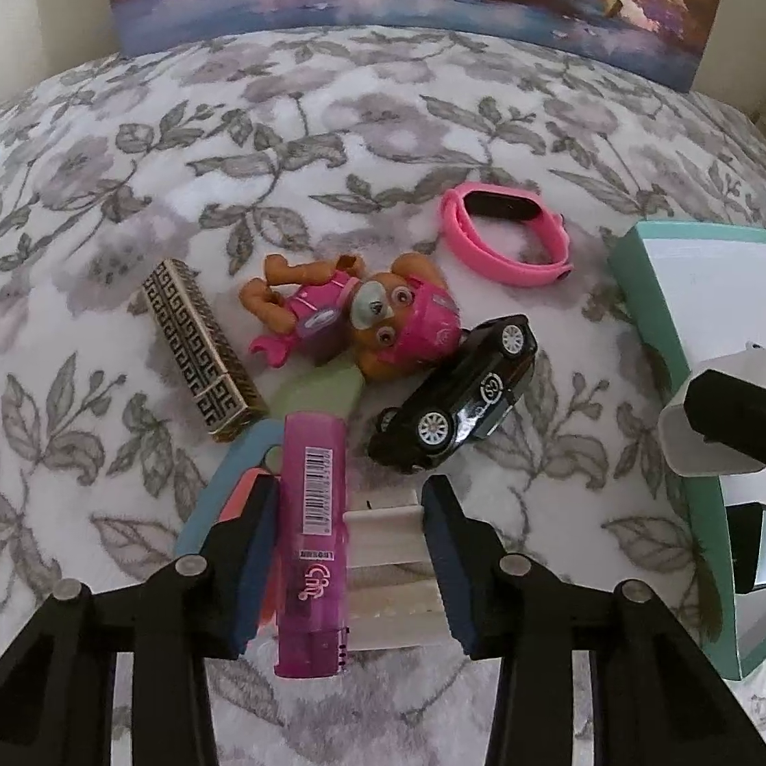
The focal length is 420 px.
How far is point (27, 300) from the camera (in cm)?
17.8
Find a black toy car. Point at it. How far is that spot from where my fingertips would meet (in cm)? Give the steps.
Where the fingertips would meet: at (346, 488), depth ~ 13.1 cm
Black toy car: at (465, 398), depth ~ 13.1 cm
Ahead = object depth - fingertip depth = 13.1 - 13.1 = 0.0 cm
Right of the fingertips ~ 3.8 cm
Down from the fingertips ~ -2.8 cm
Straight-line distance = sqrt(ahead**2 + right**2 + down**2) = sqrt(0.0**2 + 3.8**2 + (-2.8)**2) = 4.7 cm
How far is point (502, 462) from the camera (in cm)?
15.4
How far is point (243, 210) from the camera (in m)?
0.192
